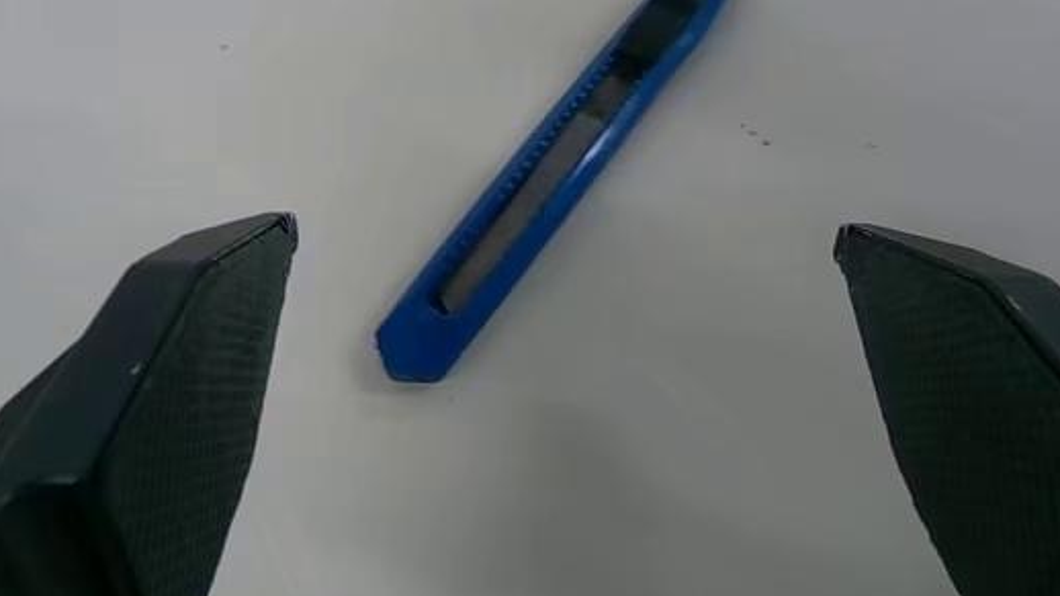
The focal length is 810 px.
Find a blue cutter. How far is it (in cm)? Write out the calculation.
Position in the image: (533, 195)
Edge pixels: (530, 136), (592, 184)
Apparent size = √((592 − 530)² + (184 − 136)²) = 78 px
Actual size ≈ 1.6 cm
Depth = focal length × actual size ÷ apparent size = 810 × 1.6 ÷ 78 = 16.6 cm
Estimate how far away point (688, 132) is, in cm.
16.4
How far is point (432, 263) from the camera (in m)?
0.145
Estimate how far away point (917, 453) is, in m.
0.083
